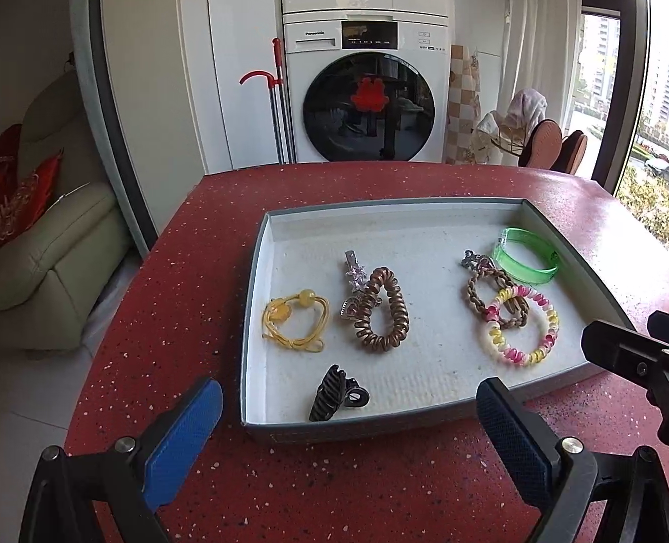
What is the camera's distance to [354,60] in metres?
0.900

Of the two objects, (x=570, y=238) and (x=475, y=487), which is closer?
(x=475, y=487)

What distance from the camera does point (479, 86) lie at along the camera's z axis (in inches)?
40.84

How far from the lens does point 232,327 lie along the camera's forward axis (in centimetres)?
23.5

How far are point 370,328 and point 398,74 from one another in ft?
3.508

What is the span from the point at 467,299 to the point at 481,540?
0.595 feet

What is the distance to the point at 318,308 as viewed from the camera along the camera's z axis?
0.782 ft

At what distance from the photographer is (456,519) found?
117 mm

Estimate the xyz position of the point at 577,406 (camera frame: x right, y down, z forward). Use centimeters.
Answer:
(17.3, 9.4, 15.3)

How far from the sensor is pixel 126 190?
0.859 m

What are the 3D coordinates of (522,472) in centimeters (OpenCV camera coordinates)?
(5.3, 5.7, 6.2)

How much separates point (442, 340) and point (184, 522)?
0.698 feet

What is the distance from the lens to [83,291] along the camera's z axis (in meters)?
0.741

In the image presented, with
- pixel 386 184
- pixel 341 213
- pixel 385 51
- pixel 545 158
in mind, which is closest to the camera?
pixel 341 213

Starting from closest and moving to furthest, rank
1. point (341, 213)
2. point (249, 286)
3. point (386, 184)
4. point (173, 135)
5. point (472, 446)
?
point (472, 446), point (249, 286), point (341, 213), point (386, 184), point (173, 135)

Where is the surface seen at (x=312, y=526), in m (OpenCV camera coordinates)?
(-0.014, 0.135, 0.123)

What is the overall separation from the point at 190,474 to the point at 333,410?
10.2 cm

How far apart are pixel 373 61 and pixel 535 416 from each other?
1.150m

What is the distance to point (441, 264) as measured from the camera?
26.7 centimetres

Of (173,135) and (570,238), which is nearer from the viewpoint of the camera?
(570,238)

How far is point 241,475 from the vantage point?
0.482 feet

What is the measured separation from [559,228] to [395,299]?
0.274m

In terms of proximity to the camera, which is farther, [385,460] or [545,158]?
[545,158]
